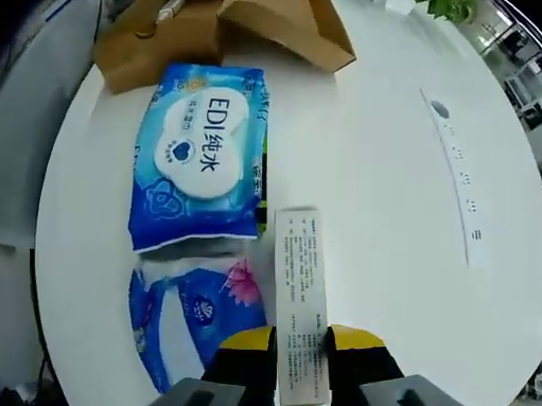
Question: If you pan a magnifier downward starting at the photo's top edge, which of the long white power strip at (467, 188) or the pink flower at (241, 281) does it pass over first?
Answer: The long white power strip.

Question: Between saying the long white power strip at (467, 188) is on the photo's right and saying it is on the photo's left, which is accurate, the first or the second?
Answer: The first.

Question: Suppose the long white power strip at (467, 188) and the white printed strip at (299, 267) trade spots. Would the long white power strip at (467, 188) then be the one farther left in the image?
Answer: Yes.

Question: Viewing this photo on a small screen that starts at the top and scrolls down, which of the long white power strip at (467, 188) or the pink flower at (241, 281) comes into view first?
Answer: The long white power strip.

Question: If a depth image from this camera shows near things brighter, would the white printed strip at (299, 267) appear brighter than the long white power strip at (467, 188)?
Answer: Yes.

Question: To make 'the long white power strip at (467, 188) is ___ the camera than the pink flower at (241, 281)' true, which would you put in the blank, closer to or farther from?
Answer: Farther from.

